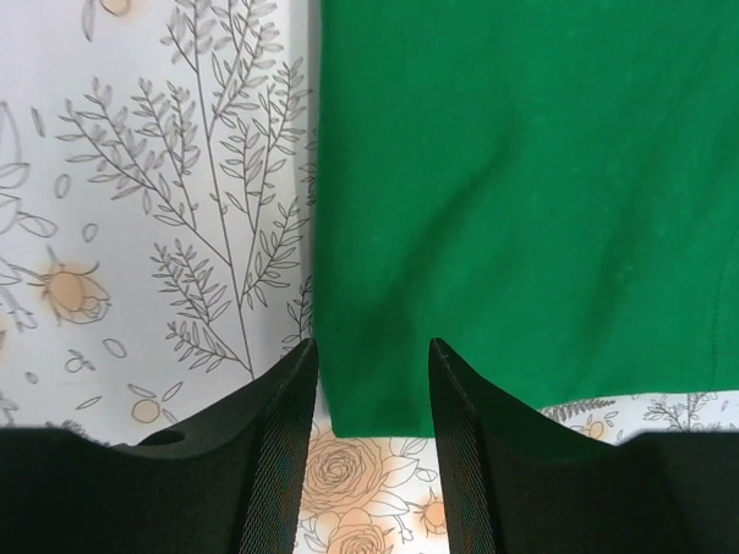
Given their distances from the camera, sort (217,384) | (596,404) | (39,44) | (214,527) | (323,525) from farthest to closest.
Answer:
(596,404) → (323,525) → (217,384) → (39,44) → (214,527)

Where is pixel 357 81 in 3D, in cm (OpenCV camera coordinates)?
(-0.4, -6.1, 15.2)

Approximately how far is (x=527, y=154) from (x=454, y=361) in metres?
0.090

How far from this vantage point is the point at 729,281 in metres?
0.202

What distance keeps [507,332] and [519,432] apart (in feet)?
0.375

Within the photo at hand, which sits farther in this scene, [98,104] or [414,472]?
[414,472]

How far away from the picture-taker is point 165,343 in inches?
6.54

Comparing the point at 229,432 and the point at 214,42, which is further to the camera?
the point at 214,42

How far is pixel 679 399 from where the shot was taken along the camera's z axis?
9.11 inches

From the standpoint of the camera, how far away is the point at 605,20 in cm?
16.4

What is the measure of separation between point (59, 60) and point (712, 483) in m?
0.175

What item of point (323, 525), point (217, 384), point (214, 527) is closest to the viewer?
point (214, 527)

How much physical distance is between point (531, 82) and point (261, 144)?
0.094 meters

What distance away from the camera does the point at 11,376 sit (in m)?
0.156

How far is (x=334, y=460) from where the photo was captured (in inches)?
7.58

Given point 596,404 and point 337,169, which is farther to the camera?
point 596,404

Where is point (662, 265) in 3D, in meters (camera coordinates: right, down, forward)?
(0.121, -0.005, 0.196)

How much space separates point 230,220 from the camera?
162mm

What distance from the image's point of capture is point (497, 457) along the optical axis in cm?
6.5

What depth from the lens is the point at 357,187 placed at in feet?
0.542

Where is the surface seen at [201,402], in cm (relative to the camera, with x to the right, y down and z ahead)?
(-6.1, 4.6, 17.4)

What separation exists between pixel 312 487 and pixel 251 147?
133mm

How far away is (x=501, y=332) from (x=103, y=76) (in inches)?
6.29
